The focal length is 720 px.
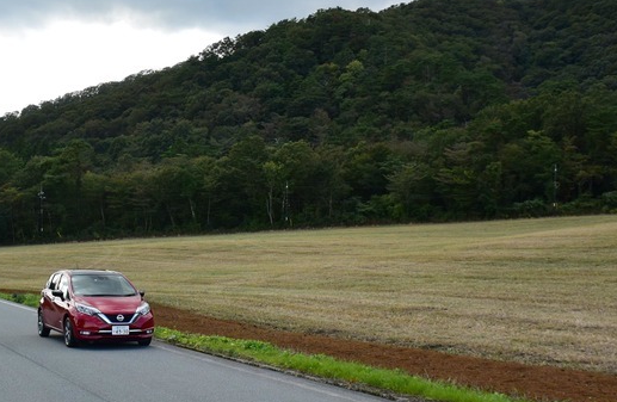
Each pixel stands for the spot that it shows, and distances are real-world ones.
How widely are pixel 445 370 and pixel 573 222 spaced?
50.7m

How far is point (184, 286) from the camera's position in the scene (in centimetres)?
3549

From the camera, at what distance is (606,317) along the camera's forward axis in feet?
63.6

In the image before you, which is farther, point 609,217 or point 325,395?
point 609,217

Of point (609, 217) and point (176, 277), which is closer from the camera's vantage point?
point (176, 277)

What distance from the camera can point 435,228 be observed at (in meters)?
69.7

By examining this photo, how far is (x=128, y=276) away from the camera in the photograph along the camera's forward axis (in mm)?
45182

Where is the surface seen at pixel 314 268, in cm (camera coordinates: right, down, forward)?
(32, 368, 3919)

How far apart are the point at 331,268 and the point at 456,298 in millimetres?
14085

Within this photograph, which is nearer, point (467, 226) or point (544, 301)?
point (544, 301)

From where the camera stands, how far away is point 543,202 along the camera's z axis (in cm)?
7813

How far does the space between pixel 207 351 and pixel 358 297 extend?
1194 cm

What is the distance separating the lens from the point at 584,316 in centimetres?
1981

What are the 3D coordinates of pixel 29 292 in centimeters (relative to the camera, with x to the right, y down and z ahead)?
(-1394, 459, 3626)

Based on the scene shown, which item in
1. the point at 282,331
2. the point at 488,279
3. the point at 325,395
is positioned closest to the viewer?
the point at 325,395

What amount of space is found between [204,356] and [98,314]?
8.60 feet

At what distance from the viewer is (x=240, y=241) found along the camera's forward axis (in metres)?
67.1

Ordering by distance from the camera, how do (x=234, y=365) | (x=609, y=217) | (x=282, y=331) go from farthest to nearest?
(x=609, y=217) > (x=282, y=331) > (x=234, y=365)

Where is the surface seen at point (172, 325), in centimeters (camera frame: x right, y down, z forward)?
(-394, 360, 2102)

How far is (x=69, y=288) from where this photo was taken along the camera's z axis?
54.8 feet

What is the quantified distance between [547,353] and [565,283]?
12636mm

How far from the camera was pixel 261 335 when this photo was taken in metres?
18.3

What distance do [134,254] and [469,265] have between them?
36.2 meters
